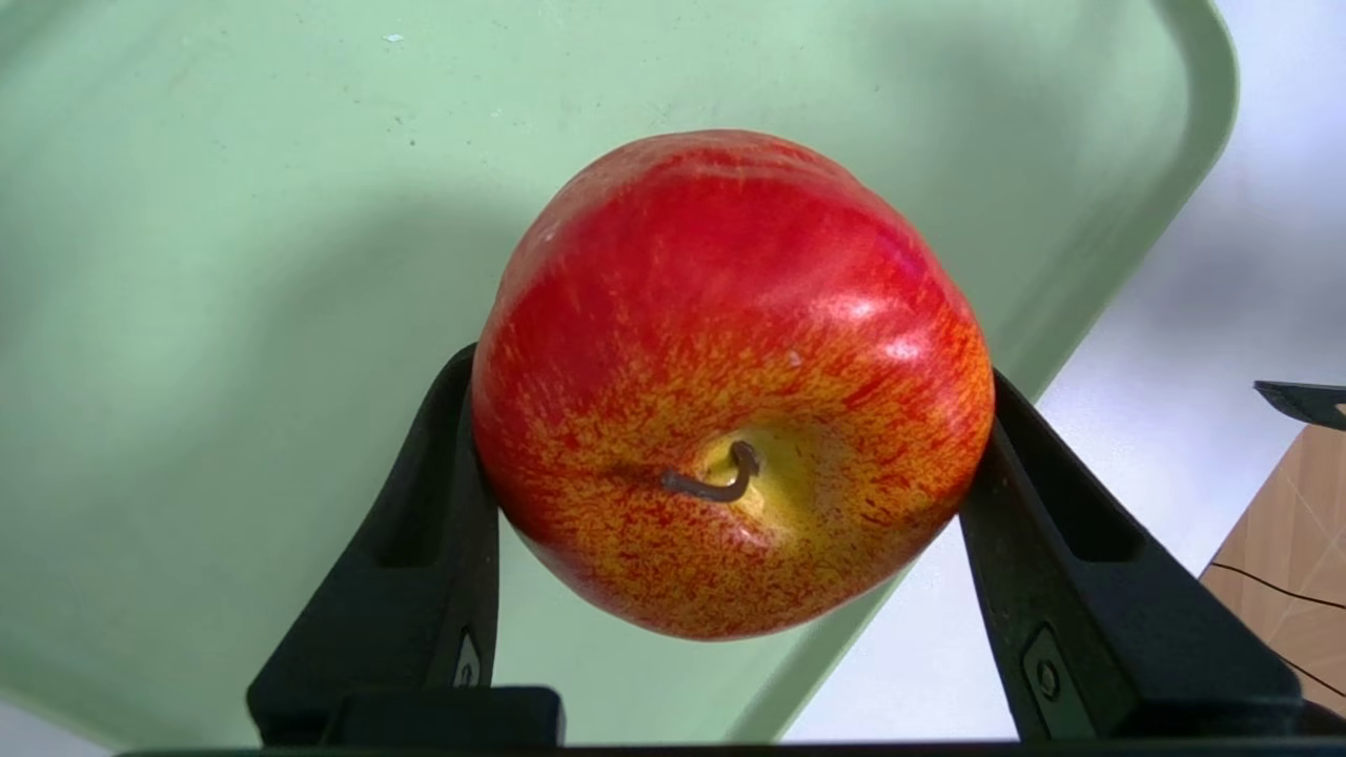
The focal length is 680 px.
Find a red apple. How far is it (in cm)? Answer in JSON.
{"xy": [731, 308], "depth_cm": 7.5}
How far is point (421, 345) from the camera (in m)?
0.18
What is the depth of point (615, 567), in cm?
9.3
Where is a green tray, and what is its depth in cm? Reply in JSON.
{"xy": [282, 169], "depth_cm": 16.6}
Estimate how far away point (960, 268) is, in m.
0.23
